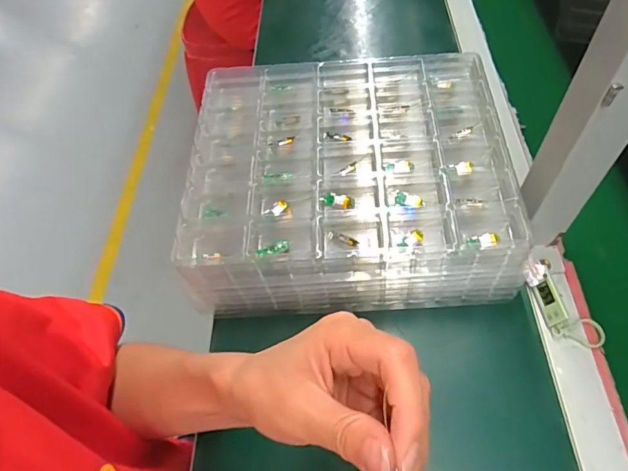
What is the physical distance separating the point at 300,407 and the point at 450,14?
63.1 centimetres

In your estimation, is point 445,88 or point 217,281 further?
point 445,88

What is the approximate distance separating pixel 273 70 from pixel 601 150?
326mm

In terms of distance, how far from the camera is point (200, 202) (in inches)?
16.92

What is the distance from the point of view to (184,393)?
1.030 ft

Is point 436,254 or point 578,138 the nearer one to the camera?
point 578,138

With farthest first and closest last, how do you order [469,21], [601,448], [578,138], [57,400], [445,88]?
1. [469,21]
2. [445,88]
3. [601,448]
4. [578,138]
5. [57,400]

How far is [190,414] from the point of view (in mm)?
315

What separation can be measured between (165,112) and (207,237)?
1.222 metres

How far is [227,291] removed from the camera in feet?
1.311

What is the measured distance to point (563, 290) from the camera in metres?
0.425

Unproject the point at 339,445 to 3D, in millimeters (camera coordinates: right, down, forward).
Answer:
(12, 87, 201)

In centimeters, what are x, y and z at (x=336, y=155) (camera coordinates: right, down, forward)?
(2.3, -7.9, 43.1)

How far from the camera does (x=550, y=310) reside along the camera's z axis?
403 millimetres

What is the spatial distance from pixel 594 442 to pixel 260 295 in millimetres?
294

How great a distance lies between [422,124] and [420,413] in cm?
32.1

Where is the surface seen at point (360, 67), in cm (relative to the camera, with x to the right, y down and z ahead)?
(5.1, -18.3, 47.0)

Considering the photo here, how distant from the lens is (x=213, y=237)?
411mm

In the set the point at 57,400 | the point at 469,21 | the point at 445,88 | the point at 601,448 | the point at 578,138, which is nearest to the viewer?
the point at 57,400

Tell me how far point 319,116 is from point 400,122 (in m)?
0.083

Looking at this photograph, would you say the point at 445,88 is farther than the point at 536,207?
Yes

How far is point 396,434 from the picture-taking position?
7.43 inches

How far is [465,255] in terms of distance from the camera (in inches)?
14.23
